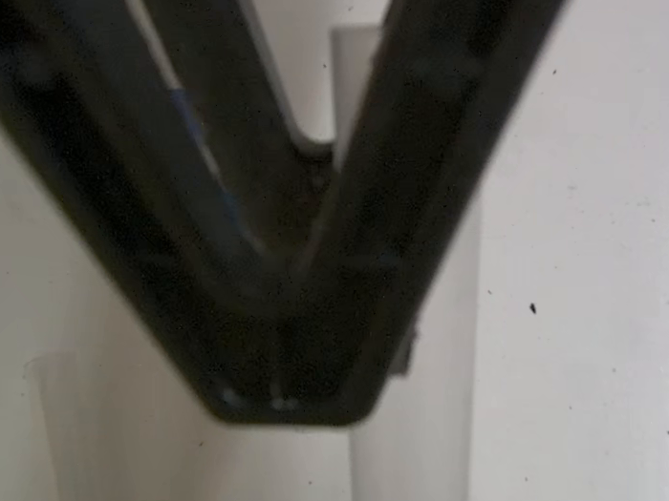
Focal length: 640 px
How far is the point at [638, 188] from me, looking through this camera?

Seen from the camera, the point at [638, 188] lies at a depth of 7.6 in.

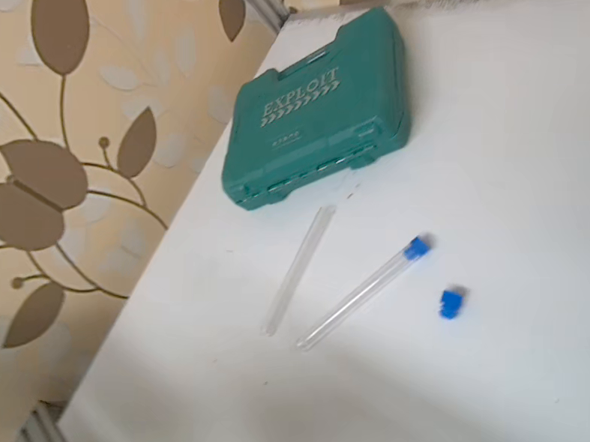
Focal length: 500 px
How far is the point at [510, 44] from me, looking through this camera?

Seen from the camera, the point at [510, 44] lies at a depth of 21.6 in.

